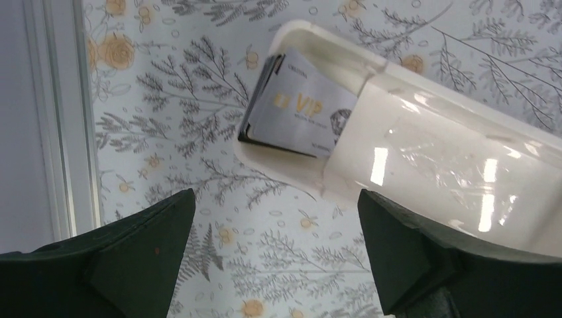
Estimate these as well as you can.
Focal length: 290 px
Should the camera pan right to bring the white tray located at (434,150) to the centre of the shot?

yes

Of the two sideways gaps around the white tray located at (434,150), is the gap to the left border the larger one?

yes

